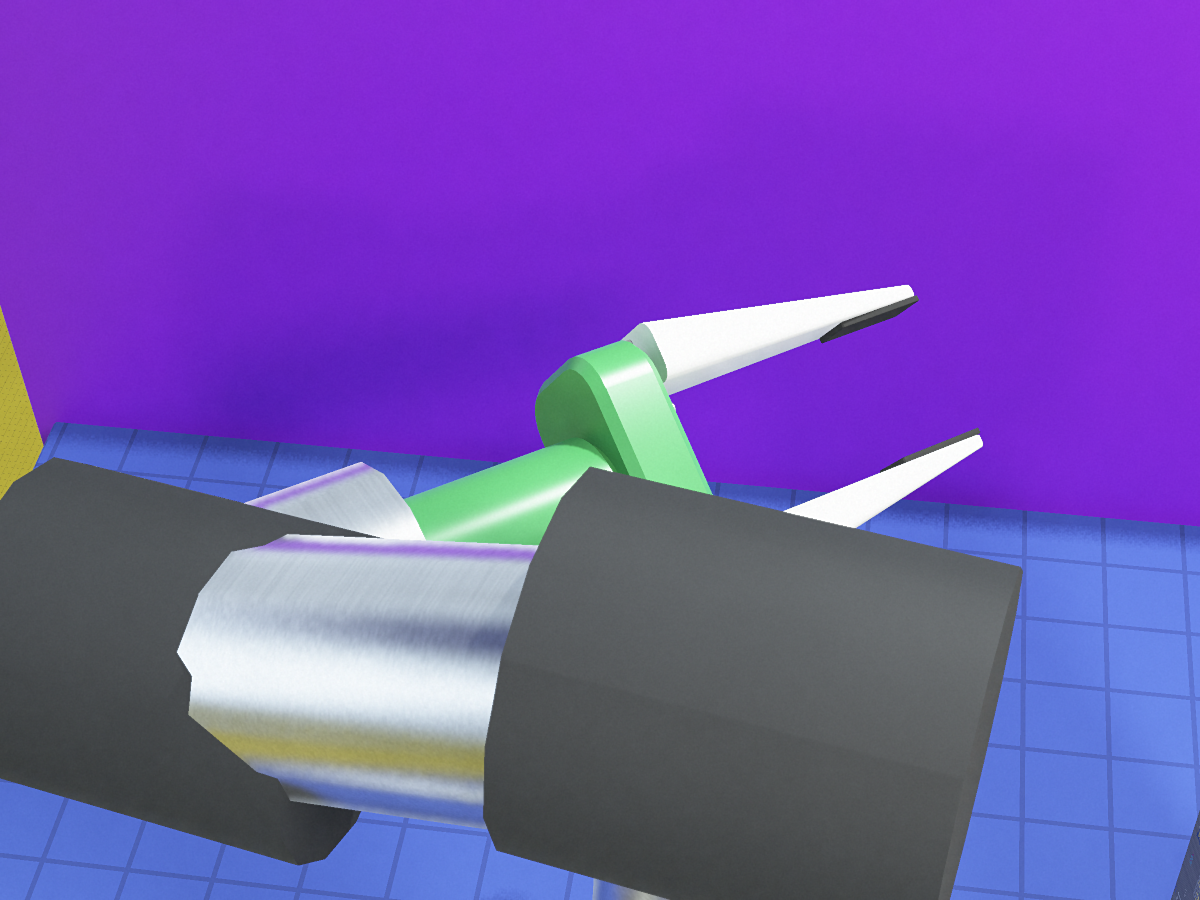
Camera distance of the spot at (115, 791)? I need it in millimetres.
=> I'd say 591 mm.
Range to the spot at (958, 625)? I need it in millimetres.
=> 464 mm from the camera.
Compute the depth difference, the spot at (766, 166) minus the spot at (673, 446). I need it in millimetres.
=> The spot at (766, 166) sits 287 mm further back.
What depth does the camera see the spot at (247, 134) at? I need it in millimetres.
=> Its depth is about 985 mm.
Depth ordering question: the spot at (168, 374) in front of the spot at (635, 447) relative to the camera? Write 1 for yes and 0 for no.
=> 0
